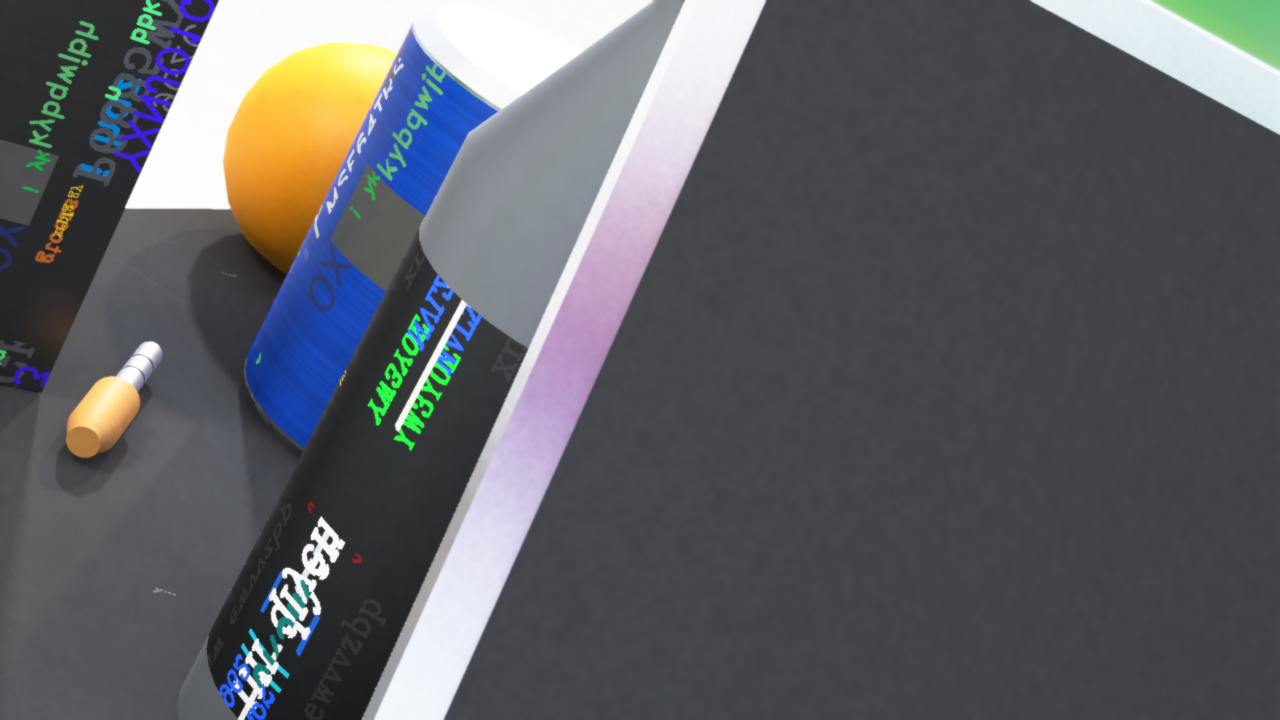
The range from the camera to the plug @ (111, 405) is 0.452 m.
A string stretched from the plug @ (111, 405) to pixel (736, 249) would measure 0.215 m.
The estimated depth of pixel (310, 384) from the camera is 0.490 m.
Between pixel (556, 682) and pixel (256, 346), the one more in the foreground is pixel (556, 682).
